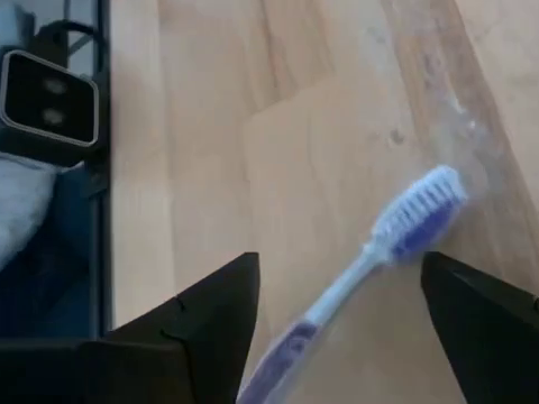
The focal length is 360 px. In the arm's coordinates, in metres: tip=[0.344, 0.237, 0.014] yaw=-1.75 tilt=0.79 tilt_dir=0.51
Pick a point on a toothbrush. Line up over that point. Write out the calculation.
Toothbrush: pixel (414, 219)
Going straight down, the gripper lands at: (355, 266)
Offset right in the image ≈ 0.021 m
Offset up in the image ≈ 0.013 m
Image right, in the arm's axes = (cos(yaw), sin(yaw)) = (cos(-1.75), sin(-1.75)) = (-0.178, -0.984)
Image up, in the arm's axes = (-sin(yaw), cos(yaw)) = (0.984, -0.178)
Move = offset right × image right + offset up × image up = 0.021 × (-0.178, -0.984) + 0.013 × (0.984, -0.178) = (0.009, -0.023) m
Target = tip + move = (0.344, 0.237) + (0.009, -0.023) = (0.353, 0.214) m
Length of the move = √(0.009² + (-0.023)²) = 0.025 m
Lined up to begin with (within 0.02 m)? 0.025 ≥ 0.02, so no
